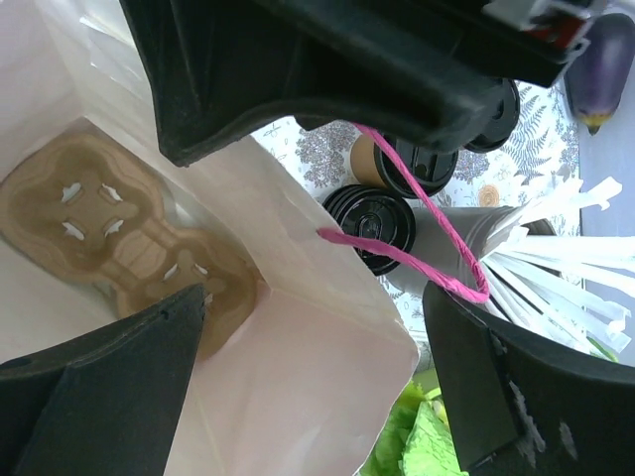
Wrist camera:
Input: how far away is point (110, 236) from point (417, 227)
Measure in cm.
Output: The direct distance between point (417, 227) and point (110, 236) works out to 30.1 centimeters.
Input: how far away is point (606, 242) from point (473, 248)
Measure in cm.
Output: The direct distance between point (473, 248) and point (606, 242) works out to 11.1 centimeters.
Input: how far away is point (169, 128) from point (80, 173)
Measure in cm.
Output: The direct distance between point (80, 173) and point (169, 128) works out to 25.4 centimeters.
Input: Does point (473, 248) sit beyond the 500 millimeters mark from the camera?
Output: no
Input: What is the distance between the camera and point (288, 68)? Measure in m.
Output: From the viewpoint of this photo, point (288, 68) is 0.086 meters away.
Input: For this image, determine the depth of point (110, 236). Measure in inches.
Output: Measured from the camera, point (110, 236) is 13.9 inches away.
